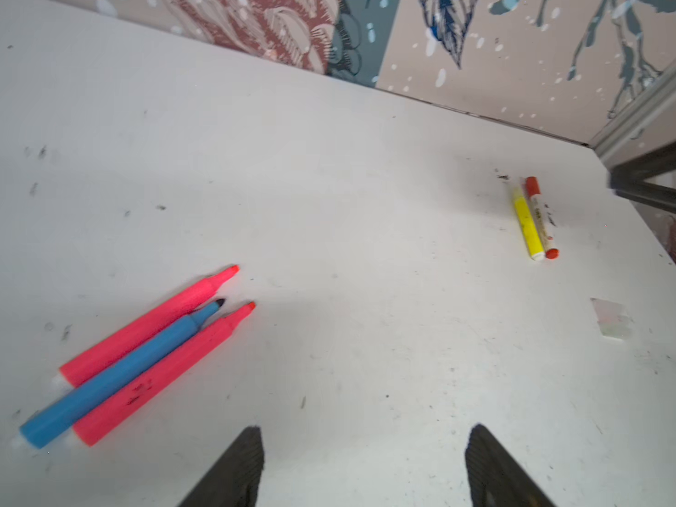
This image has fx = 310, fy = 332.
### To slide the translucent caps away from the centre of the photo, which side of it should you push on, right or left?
left

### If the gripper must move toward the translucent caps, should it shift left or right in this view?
right

